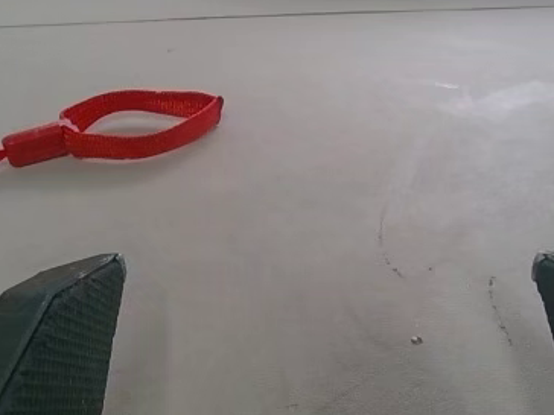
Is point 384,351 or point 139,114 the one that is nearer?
point 384,351

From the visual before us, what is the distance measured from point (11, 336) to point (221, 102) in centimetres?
13.8

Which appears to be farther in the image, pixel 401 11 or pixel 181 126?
pixel 401 11

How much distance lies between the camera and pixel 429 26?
0.27 metres

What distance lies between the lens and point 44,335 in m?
0.07

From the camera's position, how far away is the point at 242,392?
0.11 metres

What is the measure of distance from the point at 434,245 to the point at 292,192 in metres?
0.04

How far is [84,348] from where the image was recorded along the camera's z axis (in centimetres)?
8.2

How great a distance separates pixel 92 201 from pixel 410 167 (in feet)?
0.30

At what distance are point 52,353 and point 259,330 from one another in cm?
6.0

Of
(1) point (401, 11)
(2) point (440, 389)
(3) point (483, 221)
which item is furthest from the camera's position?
(1) point (401, 11)

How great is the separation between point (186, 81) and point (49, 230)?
0.09 m

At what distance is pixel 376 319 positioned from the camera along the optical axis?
0.421 ft

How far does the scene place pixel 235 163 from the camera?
176 mm

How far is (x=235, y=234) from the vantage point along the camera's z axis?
0.494ft

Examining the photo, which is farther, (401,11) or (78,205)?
(401,11)

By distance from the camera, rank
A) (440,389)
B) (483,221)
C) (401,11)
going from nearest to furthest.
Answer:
(440,389) < (483,221) < (401,11)

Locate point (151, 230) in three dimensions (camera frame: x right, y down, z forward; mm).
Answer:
(-32, 6, 152)

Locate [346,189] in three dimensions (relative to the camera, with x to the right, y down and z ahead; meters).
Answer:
(0.019, -0.005, 0.167)

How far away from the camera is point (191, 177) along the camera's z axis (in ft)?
0.56

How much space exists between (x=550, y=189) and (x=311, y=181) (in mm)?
67

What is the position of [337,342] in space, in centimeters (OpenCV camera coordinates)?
(1.2, 2.8, 12.3)

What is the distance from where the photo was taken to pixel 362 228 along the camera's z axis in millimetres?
153
